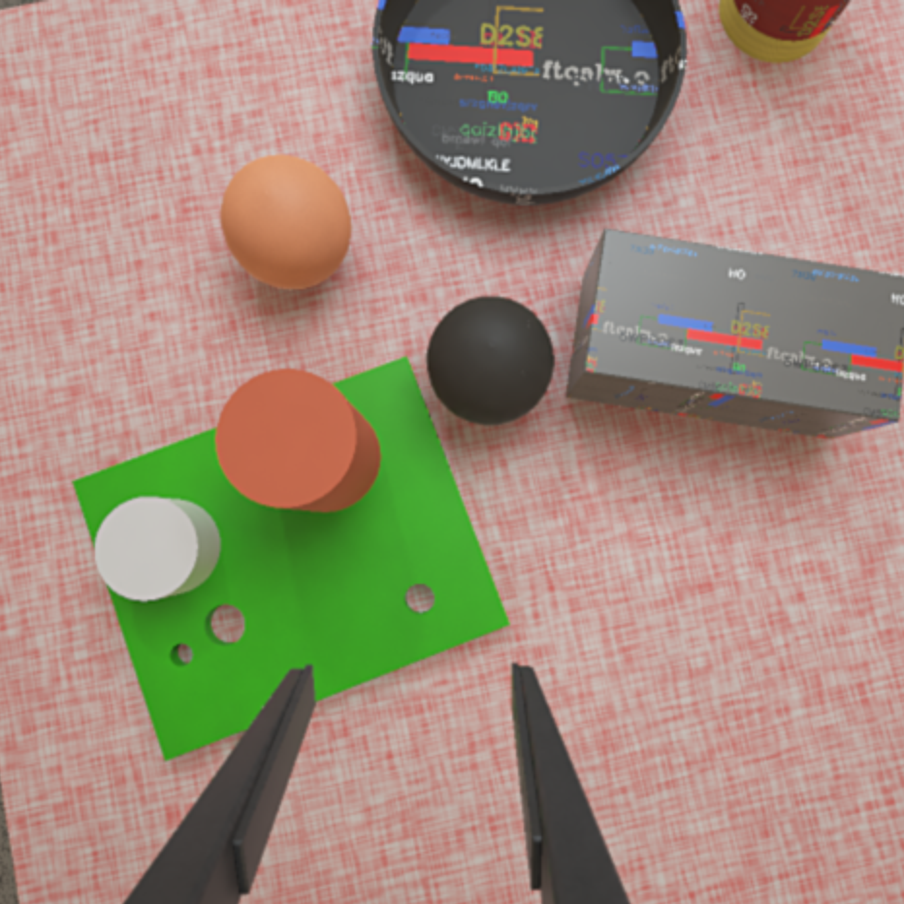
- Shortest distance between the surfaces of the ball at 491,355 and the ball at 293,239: 5.4 cm
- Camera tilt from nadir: 7°
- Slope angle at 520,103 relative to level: 0°
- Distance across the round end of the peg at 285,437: 5.1 cm
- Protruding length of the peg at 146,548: 2.5 cm
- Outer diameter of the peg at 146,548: 4.3 cm
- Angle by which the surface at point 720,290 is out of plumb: 90°
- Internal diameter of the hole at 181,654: 1.0 cm
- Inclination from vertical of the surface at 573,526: 90°
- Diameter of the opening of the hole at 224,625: 1.8 cm
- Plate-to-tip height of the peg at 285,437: 6.7 cm
